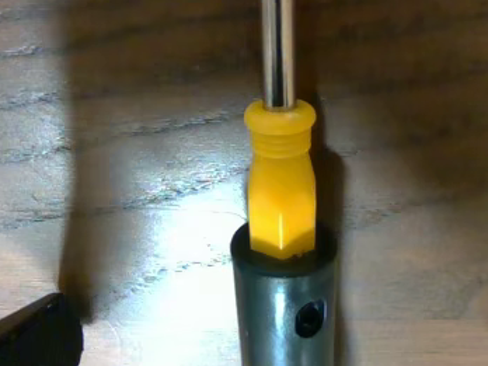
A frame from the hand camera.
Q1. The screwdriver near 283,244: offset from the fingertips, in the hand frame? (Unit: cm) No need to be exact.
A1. right by 0 cm / up by 3 cm / back by 1 cm

